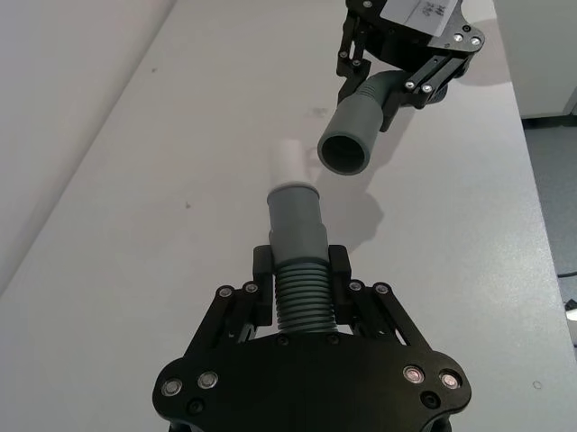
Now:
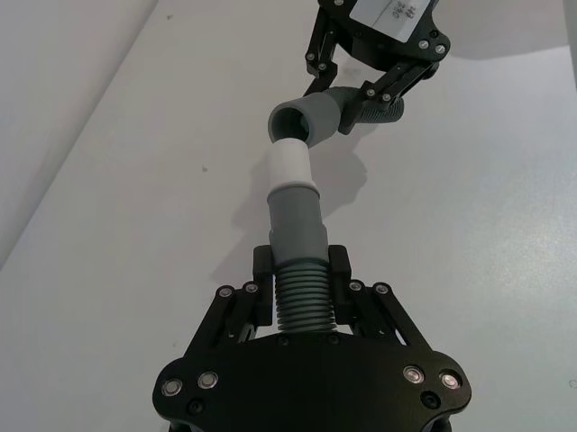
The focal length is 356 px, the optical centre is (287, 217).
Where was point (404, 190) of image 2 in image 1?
[372, 215]
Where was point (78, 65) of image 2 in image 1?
[70, 117]
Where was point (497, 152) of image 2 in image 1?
[455, 176]
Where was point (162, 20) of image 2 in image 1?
[148, 73]
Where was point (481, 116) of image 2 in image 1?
[439, 144]
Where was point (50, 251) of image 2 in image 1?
[41, 289]
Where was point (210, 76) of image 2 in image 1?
[192, 120]
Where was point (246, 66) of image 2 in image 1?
[225, 110]
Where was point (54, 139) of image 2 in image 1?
[46, 184]
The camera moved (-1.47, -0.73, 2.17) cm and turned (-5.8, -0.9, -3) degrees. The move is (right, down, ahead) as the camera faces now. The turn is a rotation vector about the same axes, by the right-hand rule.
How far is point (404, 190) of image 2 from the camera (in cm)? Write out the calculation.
In image 1: (372, 215)
Lens distortion: small
Without the rotation = (372, 215) rotated by (5.8, 0.9, 3) degrees = (379, 183)
Disparity in x = 379 - 404 = -25 px
Pixels from centre = 379 - 287 = 92 px
Depth = (focal length * move right - pixels from centre * move ahead) / disparity = (356 * (-1.47) - 92 * 2.17) / (-25) = (-523.32 - 199.64) / (-25) = -722.96 / (-25) = 28.9 cm
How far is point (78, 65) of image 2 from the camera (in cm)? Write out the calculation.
In image 1: (70, 117)
Lens distortion: small
Without the rotation = (70, 117) rotated by (5.8, 0.9, 3) degrees = (77, 66)
Disparity in x = 77 - 78 = -1 px, too small to triangulate
Estimated depth: about 35.5 cm
